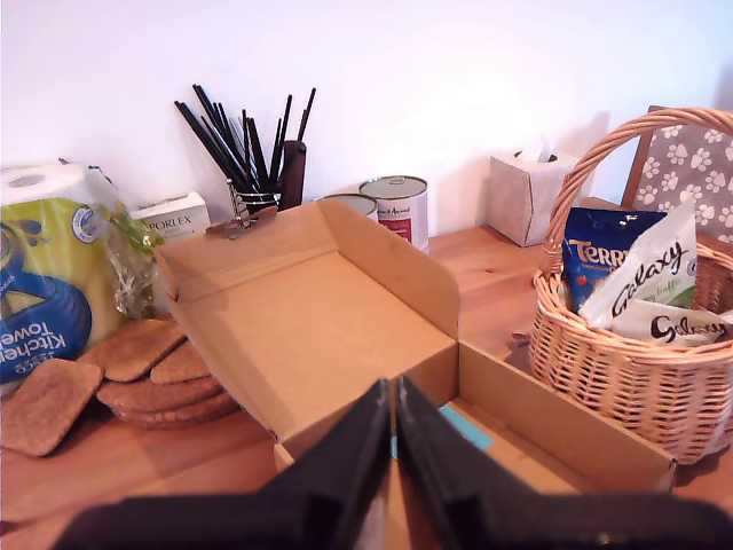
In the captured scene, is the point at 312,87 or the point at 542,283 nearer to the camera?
the point at 542,283

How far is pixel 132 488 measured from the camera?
0.433 m

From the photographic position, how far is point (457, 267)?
0.752 m

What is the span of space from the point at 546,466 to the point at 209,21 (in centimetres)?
58.3

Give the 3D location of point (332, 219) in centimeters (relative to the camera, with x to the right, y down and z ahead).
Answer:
(-4.8, -7.1, 59.1)

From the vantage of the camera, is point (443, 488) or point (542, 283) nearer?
point (443, 488)

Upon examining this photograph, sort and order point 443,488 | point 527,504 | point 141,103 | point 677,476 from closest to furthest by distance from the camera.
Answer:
point 527,504 → point 443,488 → point 677,476 → point 141,103

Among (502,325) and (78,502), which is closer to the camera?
(78,502)

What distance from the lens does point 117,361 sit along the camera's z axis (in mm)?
511

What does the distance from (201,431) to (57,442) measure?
122mm

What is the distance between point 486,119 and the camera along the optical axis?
2.656 ft

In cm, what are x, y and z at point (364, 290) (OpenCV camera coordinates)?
(-1.0, 0.9, 53.6)

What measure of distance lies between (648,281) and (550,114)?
1.782 feet

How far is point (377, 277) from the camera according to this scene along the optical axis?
1.804 ft

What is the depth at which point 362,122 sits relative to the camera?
28.69 inches

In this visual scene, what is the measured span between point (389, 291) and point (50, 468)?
13.71 inches

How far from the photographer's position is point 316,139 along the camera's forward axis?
2.334 feet

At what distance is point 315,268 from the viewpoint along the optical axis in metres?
0.565

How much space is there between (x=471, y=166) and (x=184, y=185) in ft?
1.436

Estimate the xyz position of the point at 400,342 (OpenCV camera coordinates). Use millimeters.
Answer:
(24, 56, 475)

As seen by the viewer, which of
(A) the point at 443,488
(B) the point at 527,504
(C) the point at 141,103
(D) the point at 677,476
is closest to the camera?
(B) the point at 527,504

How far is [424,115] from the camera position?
2.505 feet

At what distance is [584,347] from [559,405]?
0.156 feet
